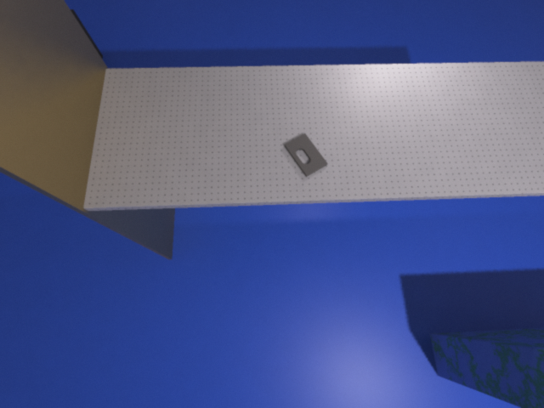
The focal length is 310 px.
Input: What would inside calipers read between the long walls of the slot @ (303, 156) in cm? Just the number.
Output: 3.0
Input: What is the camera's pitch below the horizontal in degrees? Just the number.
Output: 71
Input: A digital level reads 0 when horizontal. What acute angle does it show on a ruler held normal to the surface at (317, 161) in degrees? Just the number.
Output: 90
